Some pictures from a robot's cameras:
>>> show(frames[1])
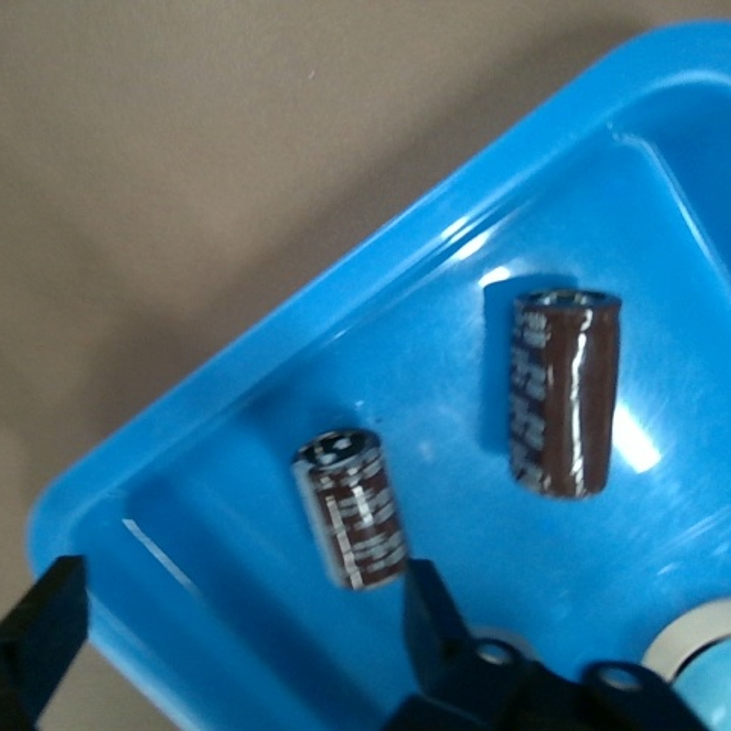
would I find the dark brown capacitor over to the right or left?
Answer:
right
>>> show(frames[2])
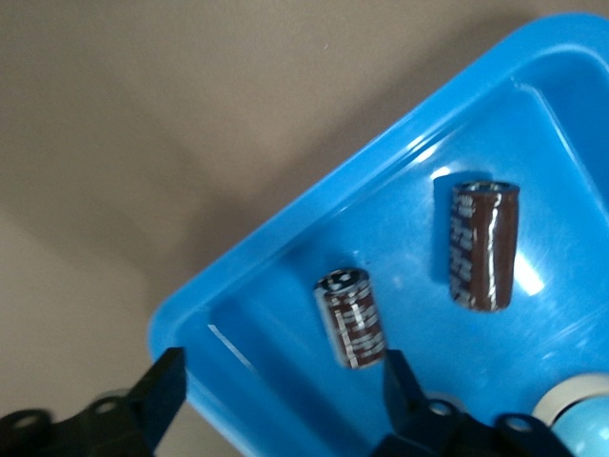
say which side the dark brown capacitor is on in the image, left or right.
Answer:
right
